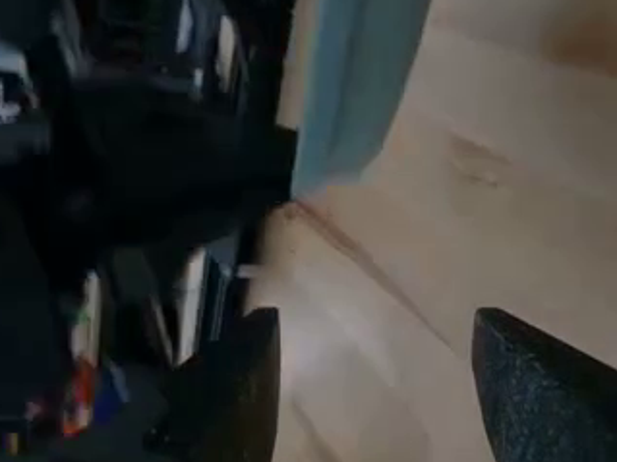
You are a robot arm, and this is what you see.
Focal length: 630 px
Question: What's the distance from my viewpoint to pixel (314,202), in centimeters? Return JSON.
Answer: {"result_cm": 42.1}

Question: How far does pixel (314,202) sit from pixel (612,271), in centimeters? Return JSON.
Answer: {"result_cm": 23.8}

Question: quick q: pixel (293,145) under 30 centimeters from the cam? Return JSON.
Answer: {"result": true}

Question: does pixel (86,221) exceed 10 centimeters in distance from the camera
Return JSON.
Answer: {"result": true}

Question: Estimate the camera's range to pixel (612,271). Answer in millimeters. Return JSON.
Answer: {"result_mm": 206}

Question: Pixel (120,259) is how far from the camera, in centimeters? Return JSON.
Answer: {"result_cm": 21.6}

